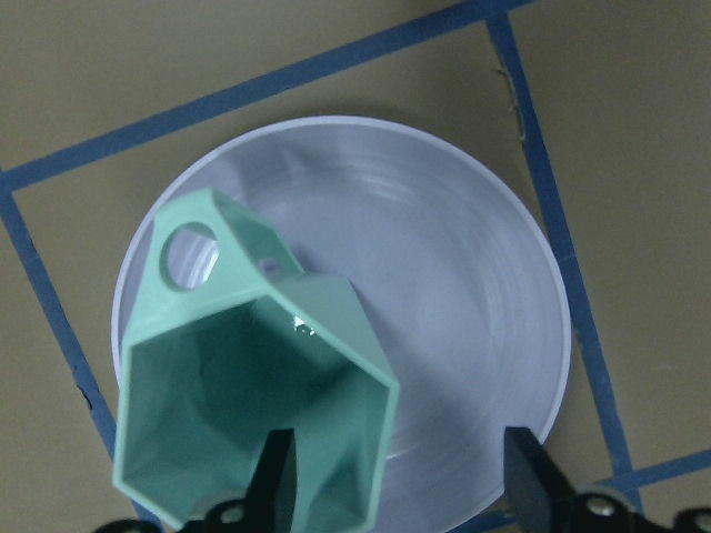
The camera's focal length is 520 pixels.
How far must I translate sideways so my jaws align with the plate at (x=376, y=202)? (Unit: centimetres) Digits only. Use signs: + is right. -0.5
would 10 cm of forward travel leave the gripper short of the plate no
From the gripper's perspective, how far above or below its aim is the plate? (Unit: centimetres) Digits only. Count up as positive. +7.9
